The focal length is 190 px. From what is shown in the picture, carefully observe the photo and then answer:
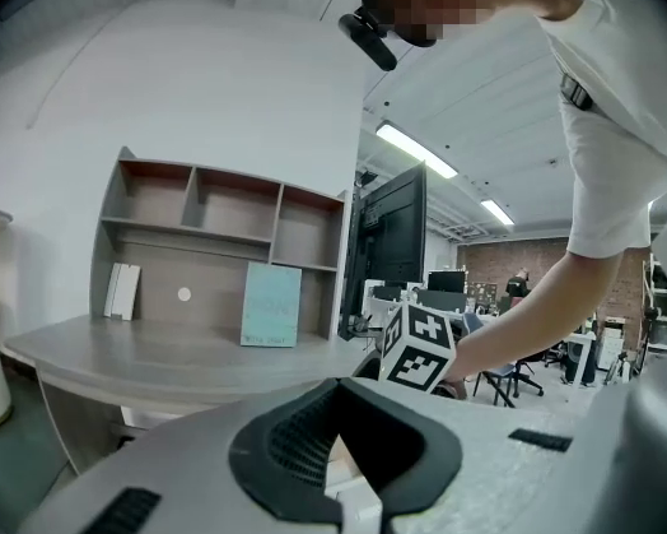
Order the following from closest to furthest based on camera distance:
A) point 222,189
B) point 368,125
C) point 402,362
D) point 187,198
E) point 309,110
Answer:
point 402,362 < point 187,198 < point 222,189 < point 309,110 < point 368,125

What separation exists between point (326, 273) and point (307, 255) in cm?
11.2

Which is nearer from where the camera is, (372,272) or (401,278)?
(401,278)

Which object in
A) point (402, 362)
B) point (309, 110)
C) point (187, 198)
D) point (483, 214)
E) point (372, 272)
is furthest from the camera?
point (483, 214)

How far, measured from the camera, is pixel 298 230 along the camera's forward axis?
31.69 inches

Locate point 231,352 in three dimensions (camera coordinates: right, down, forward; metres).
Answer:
(-0.280, 0.228, 0.455)

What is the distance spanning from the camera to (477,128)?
1.72 metres

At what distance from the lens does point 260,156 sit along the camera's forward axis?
740mm

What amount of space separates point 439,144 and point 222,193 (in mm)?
2772

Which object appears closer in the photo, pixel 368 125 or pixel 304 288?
pixel 304 288

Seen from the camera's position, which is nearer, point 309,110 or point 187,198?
point 187,198

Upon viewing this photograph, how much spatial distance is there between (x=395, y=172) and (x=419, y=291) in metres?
1.98

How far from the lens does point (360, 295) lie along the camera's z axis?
154.38 inches

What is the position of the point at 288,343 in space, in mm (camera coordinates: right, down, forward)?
(-142, 238, 564)

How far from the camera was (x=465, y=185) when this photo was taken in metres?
2.78

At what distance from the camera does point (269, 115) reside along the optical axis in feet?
2.47

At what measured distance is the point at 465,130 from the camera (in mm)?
1832

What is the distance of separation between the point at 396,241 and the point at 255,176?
84.8 cm

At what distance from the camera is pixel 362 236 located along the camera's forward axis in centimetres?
140.7

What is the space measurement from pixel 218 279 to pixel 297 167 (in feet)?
1.89

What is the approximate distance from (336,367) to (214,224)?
2.183 feet

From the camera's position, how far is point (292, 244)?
0.79 m

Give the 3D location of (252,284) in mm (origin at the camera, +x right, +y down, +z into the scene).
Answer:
(-246, 52, 557)
